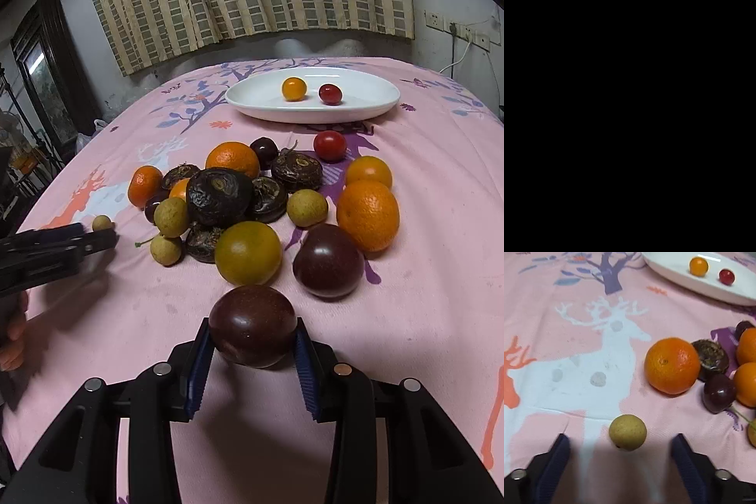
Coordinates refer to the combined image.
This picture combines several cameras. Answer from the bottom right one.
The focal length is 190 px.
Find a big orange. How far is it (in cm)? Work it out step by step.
Location: (671, 365)
Opposite edges: (663, 394), (680, 338)
Span in the image = sqrt((680 - 663)^2 + (394 - 338)^2) = 59 px
Real span: about 4.4 cm
Depth = focal length * real span / span in the image = 190 * 4.4 / 59 = 14.2 cm
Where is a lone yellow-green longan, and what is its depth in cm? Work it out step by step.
Location: (627, 432)
Opposite edges: (619, 415), (636, 448)
Span in the image = sqrt((636 - 619)^2 + (448 - 415)^2) = 37 px
Real span: about 2.4 cm
Depth = focal length * real span / span in the image = 190 * 2.4 / 37 = 12.3 cm
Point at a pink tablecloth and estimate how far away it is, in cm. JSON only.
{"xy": [561, 360], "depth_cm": 16.3}
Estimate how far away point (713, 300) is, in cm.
23.6
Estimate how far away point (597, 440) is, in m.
0.126
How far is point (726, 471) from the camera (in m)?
0.076
